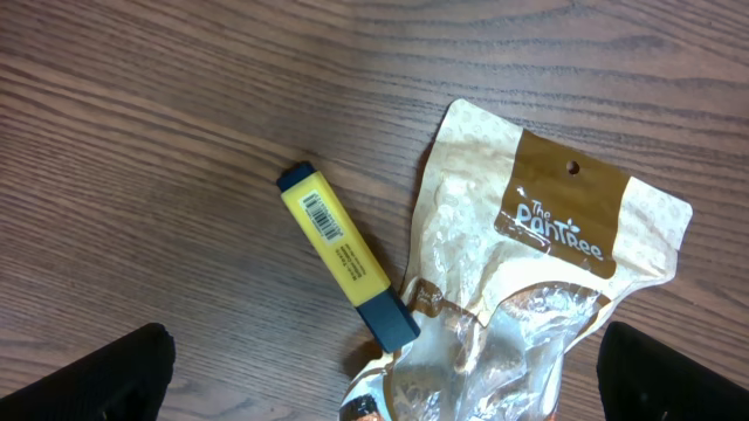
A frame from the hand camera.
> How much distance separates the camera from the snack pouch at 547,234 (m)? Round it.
0.20 m.
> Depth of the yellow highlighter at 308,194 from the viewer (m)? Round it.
0.20 m.
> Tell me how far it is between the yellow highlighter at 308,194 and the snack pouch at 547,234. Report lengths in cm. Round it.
13 cm.
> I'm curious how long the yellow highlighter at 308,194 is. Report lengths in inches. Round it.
5 in.
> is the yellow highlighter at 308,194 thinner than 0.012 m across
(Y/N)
N.
